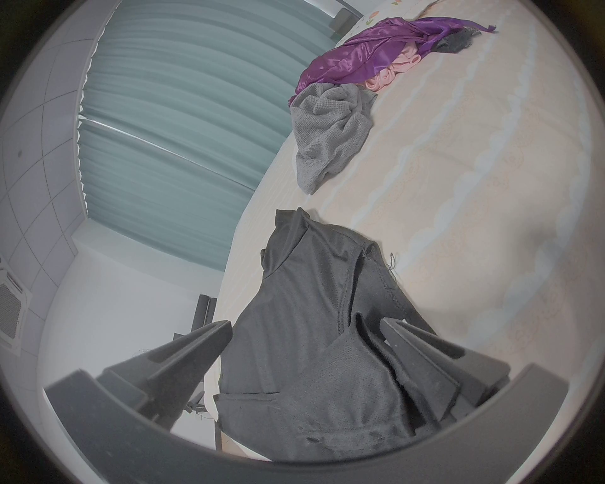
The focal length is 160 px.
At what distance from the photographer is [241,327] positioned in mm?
363

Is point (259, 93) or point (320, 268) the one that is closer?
point (320, 268)

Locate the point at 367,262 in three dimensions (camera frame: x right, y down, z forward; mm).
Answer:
(62, 19, 148)

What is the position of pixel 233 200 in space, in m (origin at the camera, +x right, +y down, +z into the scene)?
(-0.750, -0.450, 1.673)

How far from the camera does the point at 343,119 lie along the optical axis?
0.701ft

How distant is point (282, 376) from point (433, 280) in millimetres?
215

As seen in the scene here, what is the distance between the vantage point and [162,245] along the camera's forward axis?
6.645ft

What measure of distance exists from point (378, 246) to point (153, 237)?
9.423 ft

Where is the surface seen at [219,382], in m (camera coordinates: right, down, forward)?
(-0.268, 0.454, 0.389)

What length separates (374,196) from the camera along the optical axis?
17.2cm

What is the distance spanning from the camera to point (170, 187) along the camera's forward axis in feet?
4.811

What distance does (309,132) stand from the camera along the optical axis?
0.251m

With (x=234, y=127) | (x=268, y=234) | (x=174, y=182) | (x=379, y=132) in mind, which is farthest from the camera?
(x=174, y=182)

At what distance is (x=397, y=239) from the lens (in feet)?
0.438

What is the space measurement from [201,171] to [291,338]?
1.785 meters

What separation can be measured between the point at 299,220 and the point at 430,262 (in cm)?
20.8

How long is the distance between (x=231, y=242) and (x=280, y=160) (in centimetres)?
160.5

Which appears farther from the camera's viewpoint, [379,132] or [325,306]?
[379,132]

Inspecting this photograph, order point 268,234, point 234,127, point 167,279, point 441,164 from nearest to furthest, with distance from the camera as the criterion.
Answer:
point 441,164 → point 268,234 → point 234,127 → point 167,279

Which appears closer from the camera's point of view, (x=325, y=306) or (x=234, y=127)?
(x=325, y=306)

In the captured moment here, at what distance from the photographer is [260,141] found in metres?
1.280

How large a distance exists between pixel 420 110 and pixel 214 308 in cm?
268.3

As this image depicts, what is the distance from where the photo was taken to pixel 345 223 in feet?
0.659
